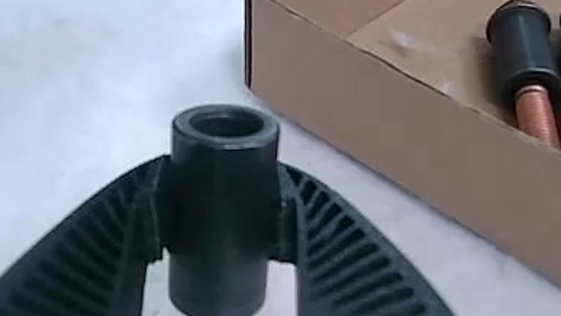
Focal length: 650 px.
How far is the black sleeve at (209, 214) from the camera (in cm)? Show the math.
Actual size ~ 2.6 cm
Edge pixels: (158, 214), (296, 214)
Size in pixels = 296 - 158 = 138 px
Distance from the camera = focal length * actual size / size in pixels = 650 * 2.6 / 138 = 12.2 cm
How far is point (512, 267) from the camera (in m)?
0.173
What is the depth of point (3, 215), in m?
0.195
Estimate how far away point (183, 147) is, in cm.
11.9
